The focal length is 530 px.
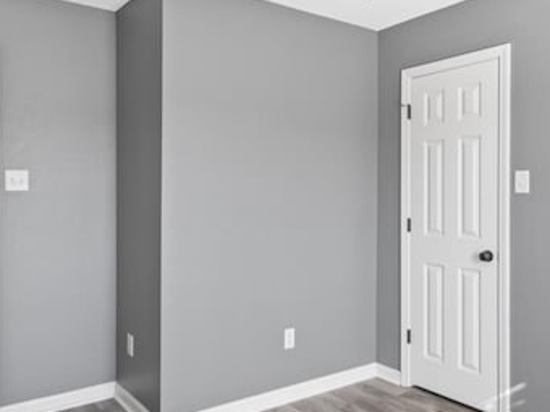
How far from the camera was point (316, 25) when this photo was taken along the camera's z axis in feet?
11.7

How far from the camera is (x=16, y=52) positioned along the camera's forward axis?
310 centimetres

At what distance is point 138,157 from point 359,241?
5.47 ft

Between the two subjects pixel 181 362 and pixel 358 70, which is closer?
pixel 181 362

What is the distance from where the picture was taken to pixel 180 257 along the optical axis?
3.00 metres

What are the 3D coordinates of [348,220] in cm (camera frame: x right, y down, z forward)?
(52, 10, 378)

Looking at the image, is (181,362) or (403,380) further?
(403,380)

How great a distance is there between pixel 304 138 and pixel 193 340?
4.77 feet

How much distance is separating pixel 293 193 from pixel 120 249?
1176 mm

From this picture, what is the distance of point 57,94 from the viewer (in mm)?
3242

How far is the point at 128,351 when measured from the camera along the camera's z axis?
335 cm

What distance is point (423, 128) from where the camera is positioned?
3.52 m

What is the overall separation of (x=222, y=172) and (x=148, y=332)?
1.02 m

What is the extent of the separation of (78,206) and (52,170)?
27 centimetres

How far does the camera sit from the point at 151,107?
3.02 m

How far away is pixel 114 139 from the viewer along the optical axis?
3.45 metres

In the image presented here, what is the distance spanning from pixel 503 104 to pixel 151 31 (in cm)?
207

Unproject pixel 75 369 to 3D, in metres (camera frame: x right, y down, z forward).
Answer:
(-1.25, 1.01, 3.38)

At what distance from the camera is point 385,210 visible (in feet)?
12.7

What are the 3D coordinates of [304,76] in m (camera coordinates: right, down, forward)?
(0.20, -0.87, 3.51)

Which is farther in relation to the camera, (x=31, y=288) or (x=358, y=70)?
(x=358, y=70)
